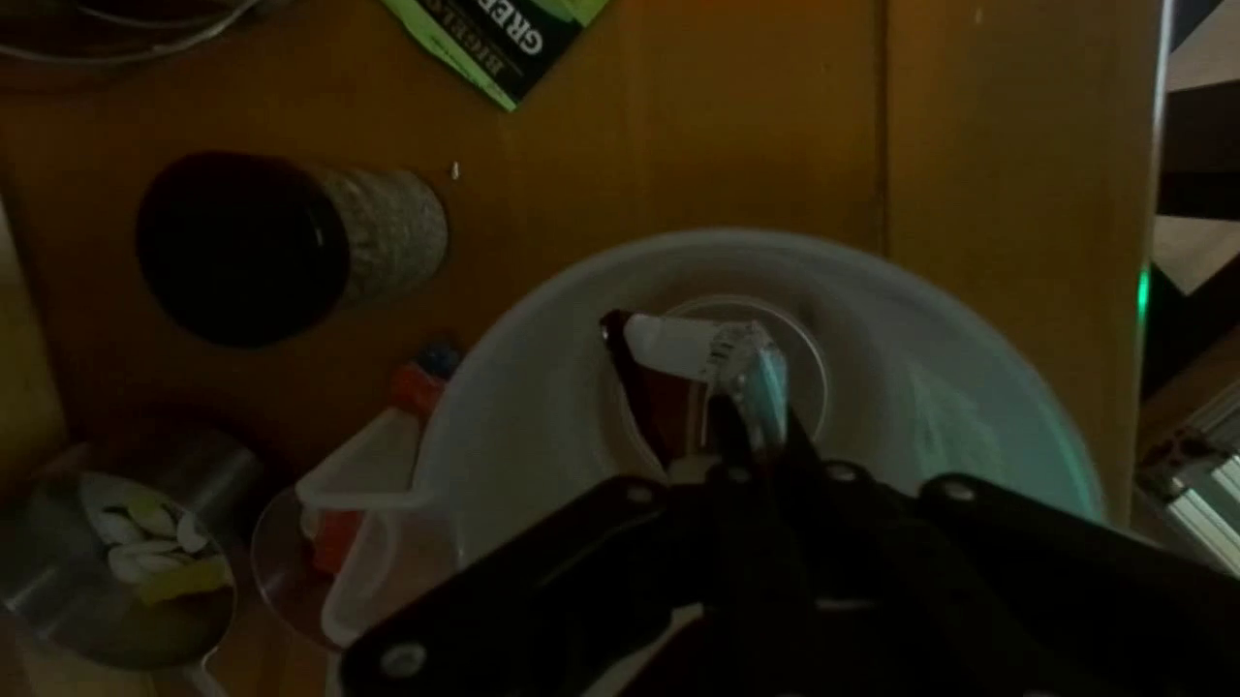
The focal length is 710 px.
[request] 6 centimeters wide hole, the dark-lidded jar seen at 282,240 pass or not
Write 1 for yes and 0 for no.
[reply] 1
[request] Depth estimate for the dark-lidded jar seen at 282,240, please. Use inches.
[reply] 6.3 inches.
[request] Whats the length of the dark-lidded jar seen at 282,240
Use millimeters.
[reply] 84 millimeters.
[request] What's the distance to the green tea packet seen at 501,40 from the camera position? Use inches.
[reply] 8.9 inches.
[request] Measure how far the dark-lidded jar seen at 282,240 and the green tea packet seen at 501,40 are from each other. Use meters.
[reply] 0.107 meters.
